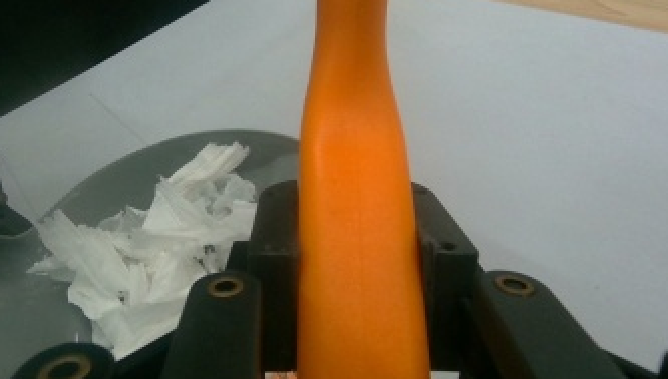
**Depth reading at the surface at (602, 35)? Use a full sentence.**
Looking through the camera, the surface at (602, 35) is about 328mm away.

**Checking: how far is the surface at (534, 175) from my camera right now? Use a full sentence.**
The distance from the camera to the surface at (534, 175) is 252mm.

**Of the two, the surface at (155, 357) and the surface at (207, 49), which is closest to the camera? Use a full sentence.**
Checking the surface at (155, 357) against the surface at (207, 49), the one with less depth is the surface at (155, 357).

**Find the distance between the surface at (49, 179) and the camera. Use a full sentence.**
The estimated depth of the surface at (49, 179) from the camera is 320mm.

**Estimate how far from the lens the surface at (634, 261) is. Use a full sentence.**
Along the camera's viewing axis, the surface at (634, 261) is 209mm out.

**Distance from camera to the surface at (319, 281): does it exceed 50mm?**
Yes

